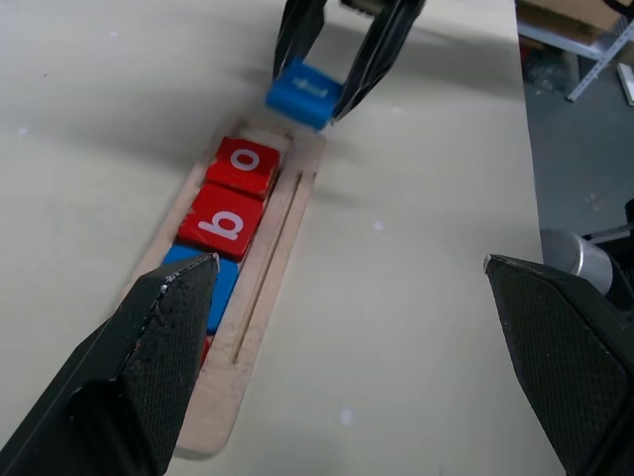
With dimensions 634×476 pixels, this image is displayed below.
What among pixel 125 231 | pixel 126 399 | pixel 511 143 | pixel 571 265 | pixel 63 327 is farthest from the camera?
pixel 571 265

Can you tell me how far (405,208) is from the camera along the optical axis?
0.21 metres

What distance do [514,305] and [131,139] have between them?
18.9 centimetres

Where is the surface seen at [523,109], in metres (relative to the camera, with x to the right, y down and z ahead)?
(0.149, -0.093, 0.277)

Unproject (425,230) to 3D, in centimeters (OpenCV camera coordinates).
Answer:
(5.7, -0.5, 20.5)

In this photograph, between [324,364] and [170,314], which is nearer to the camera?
[170,314]

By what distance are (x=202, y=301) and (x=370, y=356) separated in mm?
96

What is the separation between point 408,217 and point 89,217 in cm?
15.4

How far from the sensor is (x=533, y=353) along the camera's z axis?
0.08 meters

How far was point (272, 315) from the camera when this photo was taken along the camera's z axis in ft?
0.55

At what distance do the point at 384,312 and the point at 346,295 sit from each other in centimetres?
1.9

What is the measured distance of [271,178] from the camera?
0.19m

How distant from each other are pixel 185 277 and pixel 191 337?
13mm

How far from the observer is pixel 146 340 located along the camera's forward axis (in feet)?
0.21

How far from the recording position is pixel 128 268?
16.4 centimetres

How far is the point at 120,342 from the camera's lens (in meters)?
0.06

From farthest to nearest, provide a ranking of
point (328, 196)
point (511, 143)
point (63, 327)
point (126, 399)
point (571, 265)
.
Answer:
point (571, 265), point (511, 143), point (328, 196), point (63, 327), point (126, 399)

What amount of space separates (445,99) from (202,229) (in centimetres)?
18.9

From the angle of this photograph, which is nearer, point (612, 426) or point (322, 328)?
point (612, 426)

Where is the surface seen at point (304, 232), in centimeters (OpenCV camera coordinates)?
(-0.6, -0.3, 19.2)

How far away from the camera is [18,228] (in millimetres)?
163

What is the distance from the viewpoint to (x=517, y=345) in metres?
0.09

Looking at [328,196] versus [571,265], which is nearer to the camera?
[328,196]
